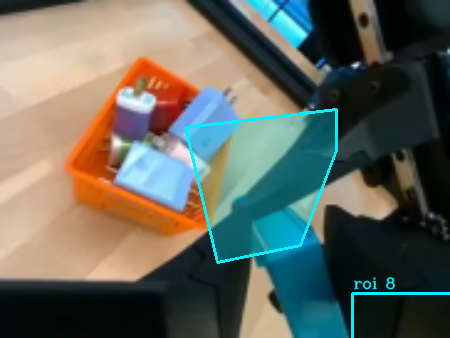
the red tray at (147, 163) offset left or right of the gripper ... left: 9.6 centimeters
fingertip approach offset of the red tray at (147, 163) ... 14.3 centimeters
